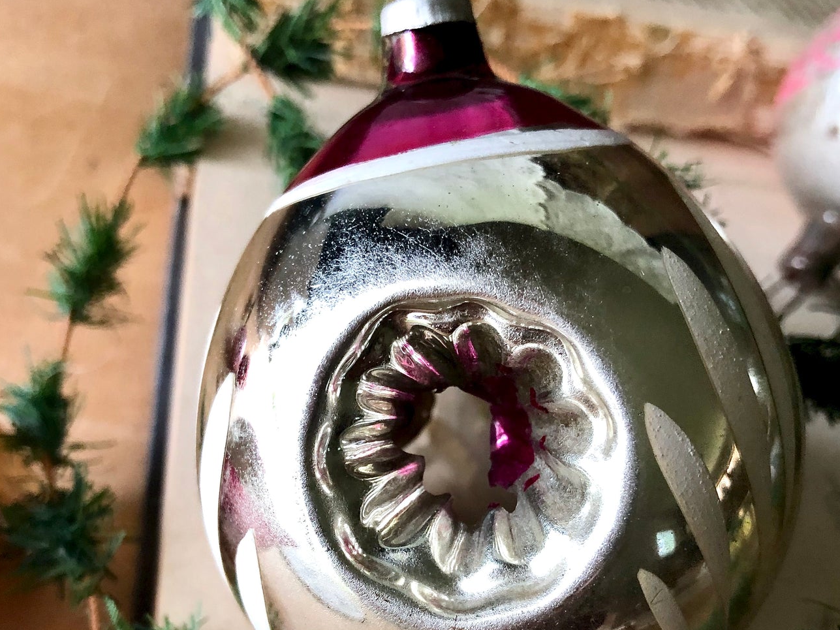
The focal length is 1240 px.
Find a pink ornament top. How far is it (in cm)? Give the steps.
Location: (438, 102)
Edges: (290, 183), (599, 124)
Size in the image = √((599 − 290)² + (183 − 124)²) = 315 px
Real size ≈ 3.2 cm
Depth = focal length × real size ÷ size in the image = 1240 × 3.2 ÷ 315 = 12.6 cm
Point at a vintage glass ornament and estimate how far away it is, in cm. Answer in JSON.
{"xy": [560, 384], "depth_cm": 11.6}
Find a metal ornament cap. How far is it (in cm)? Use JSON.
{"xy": [425, 12], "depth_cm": 12.9}
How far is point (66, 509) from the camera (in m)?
0.15
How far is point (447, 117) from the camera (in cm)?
12.2
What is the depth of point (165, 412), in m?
0.18
